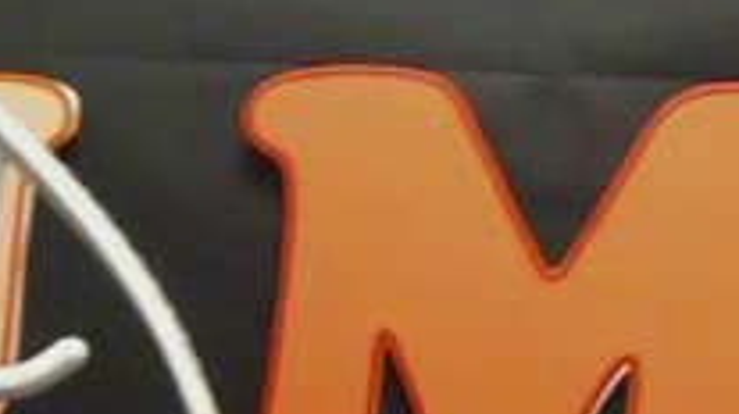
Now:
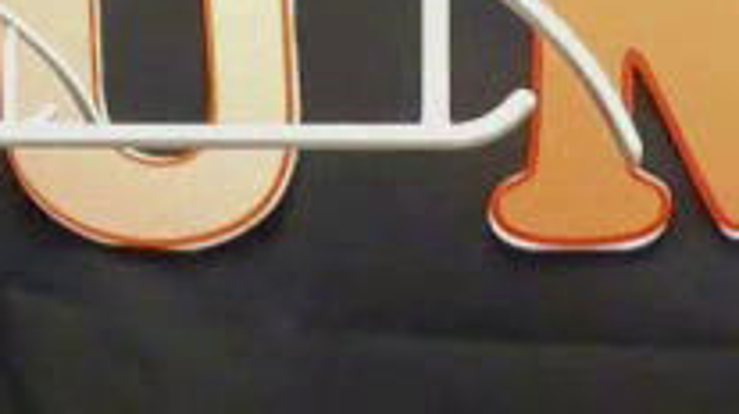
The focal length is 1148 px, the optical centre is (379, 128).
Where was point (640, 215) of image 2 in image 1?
out of view
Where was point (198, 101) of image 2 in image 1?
out of view
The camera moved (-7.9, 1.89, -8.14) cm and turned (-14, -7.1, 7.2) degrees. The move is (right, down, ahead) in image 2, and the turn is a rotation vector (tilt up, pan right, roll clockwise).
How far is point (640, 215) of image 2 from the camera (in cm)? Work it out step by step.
Match in image 1: out of view, so can't triangulate
Estimated depth ≈ 73.2 cm
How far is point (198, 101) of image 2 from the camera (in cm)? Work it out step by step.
Match in image 1: out of view, so can't triangulate
Estimated depth ≈ 87.0 cm
